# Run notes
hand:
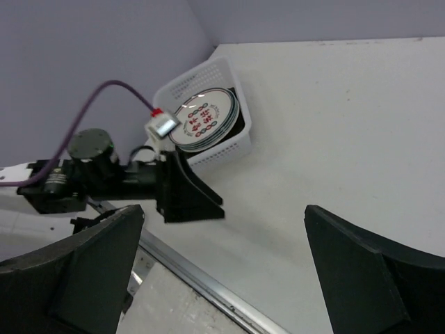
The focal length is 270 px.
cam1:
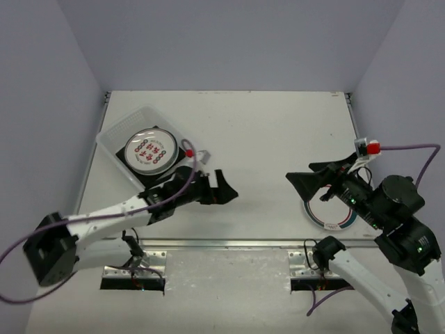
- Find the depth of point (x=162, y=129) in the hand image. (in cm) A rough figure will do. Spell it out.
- Thirty-nine centimetres
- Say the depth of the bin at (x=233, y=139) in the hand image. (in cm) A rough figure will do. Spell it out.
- Fifty-nine centimetres
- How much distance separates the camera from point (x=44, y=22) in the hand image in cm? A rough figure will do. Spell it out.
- Sixty-four centimetres
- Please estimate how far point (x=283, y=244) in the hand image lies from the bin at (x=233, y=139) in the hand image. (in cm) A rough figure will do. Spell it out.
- Twenty-four centimetres
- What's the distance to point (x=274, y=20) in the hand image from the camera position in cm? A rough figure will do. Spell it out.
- Seventy-nine centimetres
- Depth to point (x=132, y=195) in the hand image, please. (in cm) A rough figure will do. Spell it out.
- Forty centimetres
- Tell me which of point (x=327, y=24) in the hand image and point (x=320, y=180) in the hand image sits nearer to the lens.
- Point (x=320, y=180) in the hand image
